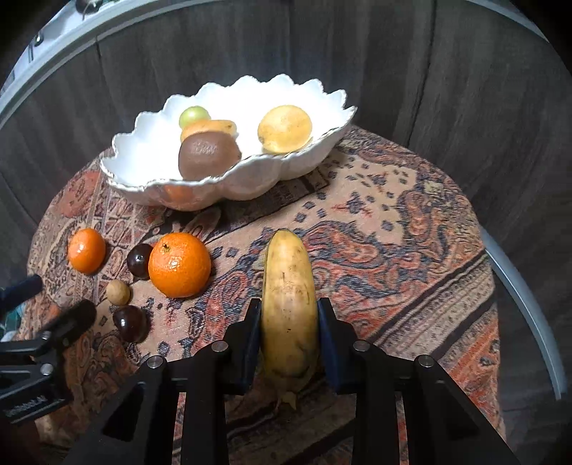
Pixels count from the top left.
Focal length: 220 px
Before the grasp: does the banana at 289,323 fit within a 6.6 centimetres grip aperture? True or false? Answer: true
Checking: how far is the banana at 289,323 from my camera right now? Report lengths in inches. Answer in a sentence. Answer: The z-distance from the camera to the banana at 289,323 is 3.8 inches.
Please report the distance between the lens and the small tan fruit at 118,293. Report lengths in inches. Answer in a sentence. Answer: Relative to the camera, the small tan fruit at 118,293 sits at a depth of 5.1 inches.
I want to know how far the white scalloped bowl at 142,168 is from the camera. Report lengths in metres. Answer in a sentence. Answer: In camera coordinates, the white scalloped bowl at 142,168 has a depth of 0.209 metres.
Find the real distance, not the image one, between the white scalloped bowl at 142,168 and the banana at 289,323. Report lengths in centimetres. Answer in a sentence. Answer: The 3D distance between the white scalloped bowl at 142,168 and the banana at 289,323 comes to 24.5 centimetres.
